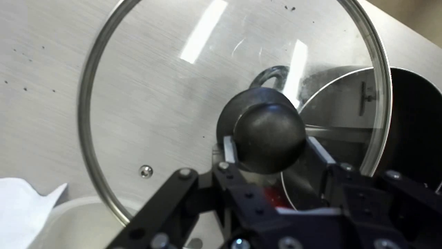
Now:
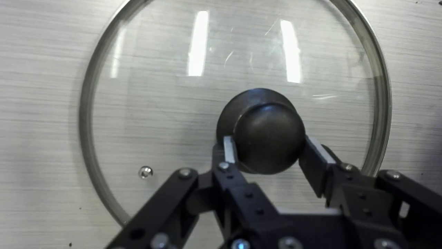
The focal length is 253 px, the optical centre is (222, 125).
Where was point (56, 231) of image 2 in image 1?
[42, 41]
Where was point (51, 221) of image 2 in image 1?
[41, 35]
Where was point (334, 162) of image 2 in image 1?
on the gripper
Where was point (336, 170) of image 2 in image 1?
on the gripper
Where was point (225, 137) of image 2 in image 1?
on the gripper
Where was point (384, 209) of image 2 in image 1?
on the gripper
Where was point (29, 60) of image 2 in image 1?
out of view
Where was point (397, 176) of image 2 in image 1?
on the gripper
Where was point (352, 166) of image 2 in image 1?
on the gripper
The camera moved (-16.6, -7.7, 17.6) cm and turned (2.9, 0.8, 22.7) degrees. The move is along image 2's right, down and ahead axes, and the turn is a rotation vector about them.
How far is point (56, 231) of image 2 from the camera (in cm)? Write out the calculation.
In image 1: (42, 41)
Lens distortion: small
With the camera's turn undone = (42, 41) rotated by (-2.9, -0.8, -22.7) degrees = (22, 130)
Shift in y = 130 - 231 = -101 px
Pixels from centre = 130 - 125 = 5 px
Depth = (focal length * move down - pixels from centre * move ahead) / shift = (253 * (-7.7) - 5 * 17.6) / (-101) = (-1948.1 - 88) / (-101) = -2036.1 / (-101) = 20.2 cm
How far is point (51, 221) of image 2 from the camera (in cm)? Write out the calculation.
In image 1: (41, 35)
Lens distortion: small
With the camera's turn undone = (41, 35) rotated by (-2.9, -0.8, -22.7) degrees = (19, 125)
Shift in y = 125 - 221 = -96 px
Pixels from centre = 125 - 125 = 0 px
Depth = (focal length * move down - pixels from centre * move ahead) / shift = (253 * (-7.7) - 0 * 17.6) / (-96) = (-1948.1 - 0) / (-96) = -1948.1 / (-96) = 20.3 cm
